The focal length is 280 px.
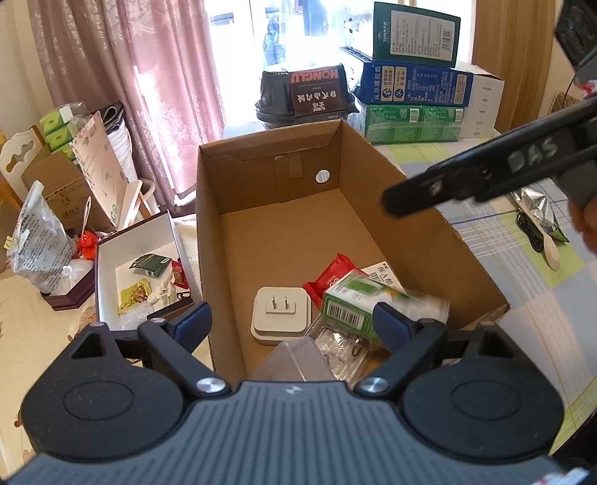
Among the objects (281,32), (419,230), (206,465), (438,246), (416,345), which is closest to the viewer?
(206,465)

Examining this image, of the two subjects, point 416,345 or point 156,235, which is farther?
point 156,235

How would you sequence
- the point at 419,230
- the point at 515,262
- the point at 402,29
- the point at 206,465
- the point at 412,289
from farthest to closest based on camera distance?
the point at 402,29, the point at 515,262, the point at 412,289, the point at 419,230, the point at 206,465

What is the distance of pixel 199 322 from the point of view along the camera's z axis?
11.9 centimetres

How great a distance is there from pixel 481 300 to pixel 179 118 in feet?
5.140

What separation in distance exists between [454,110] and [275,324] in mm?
582

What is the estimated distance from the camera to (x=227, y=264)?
0.357 meters

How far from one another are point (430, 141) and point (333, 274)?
45.8 centimetres

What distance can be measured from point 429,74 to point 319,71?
0.231m

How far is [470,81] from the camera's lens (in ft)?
1.482

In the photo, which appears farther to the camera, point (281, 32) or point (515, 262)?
point (281, 32)

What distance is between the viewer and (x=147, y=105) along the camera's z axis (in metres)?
1.201

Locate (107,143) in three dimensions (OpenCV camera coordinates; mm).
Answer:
(-809, -414, 961)

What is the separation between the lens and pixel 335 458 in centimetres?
3.8

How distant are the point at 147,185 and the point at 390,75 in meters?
1.409

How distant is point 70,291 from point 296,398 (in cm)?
84.0

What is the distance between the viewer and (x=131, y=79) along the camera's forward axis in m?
1.055

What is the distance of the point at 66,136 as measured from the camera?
2.626 feet

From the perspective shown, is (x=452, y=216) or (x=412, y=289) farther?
(x=452, y=216)

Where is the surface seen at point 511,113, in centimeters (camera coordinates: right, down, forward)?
(82.6, -47.2, 73.0)

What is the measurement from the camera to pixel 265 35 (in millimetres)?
1322

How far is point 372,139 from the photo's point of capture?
1.773 feet

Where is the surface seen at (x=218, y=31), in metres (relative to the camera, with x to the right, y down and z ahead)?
(-0.409, -1.128, 1.173)
